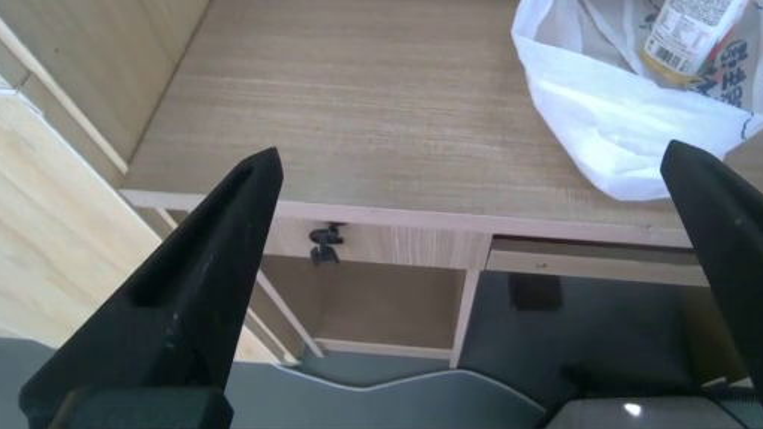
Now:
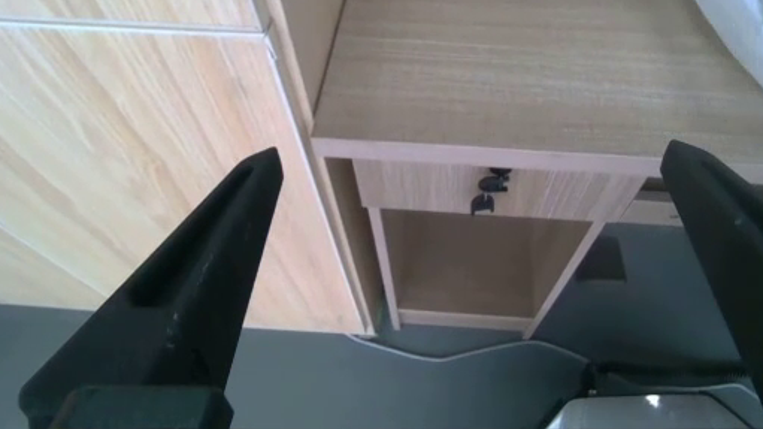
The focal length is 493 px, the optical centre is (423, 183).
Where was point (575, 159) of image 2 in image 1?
[399, 214]
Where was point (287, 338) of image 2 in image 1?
hidden
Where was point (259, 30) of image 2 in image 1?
[7, 86]
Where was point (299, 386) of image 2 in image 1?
hidden
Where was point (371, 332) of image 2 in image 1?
[291, 361]
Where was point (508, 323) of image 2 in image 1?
[429, 353]
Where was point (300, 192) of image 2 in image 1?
[141, 237]
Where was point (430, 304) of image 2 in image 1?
[347, 334]
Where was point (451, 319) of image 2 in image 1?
[370, 348]
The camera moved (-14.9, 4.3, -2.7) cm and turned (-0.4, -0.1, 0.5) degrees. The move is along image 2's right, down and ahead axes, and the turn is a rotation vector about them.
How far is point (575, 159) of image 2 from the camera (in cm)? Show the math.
Match in image 1: (399, 214)
Lens distortion: small
Corrected for the turn = (399, 214) rotated by (0.4, 0.1, -0.5) degrees = (400, 211)
Shift in x = 400 - 575 = -175 px
Pixels from centre = 400 - 423 = -23 px
Depth = (focal length * move right - pixels from centre * move ahead) / shift = (493 * (-14.9) - (-23) * (-2.7)) / (-175) = (-7345.7 - 62.1) / (-175) = -7407.8 / (-175) = 42.3 cm
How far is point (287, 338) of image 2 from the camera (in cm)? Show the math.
Match in image 1: hidden, so can't triangulate
Depth: about 101.6 cm
